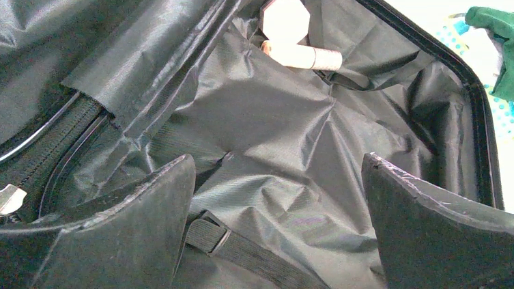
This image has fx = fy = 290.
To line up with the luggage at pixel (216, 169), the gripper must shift left.
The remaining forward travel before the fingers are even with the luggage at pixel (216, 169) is 6.6 centimeters.
